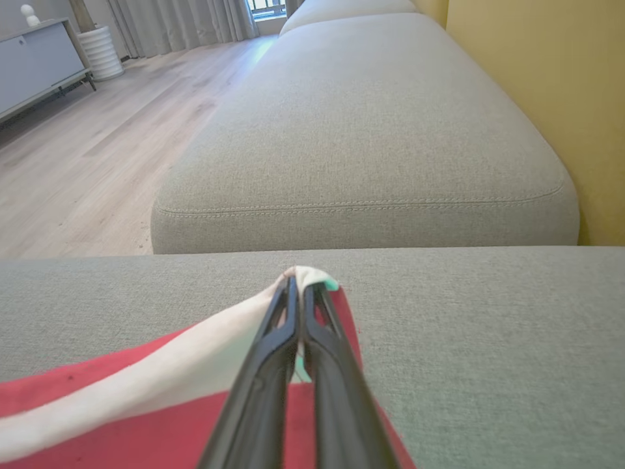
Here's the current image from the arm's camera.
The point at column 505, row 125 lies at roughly 450 millimetres from the camera.
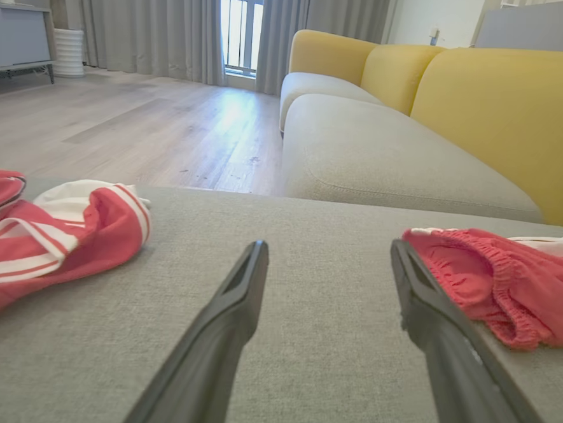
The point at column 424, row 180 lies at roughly 611 millimetres from the camera.
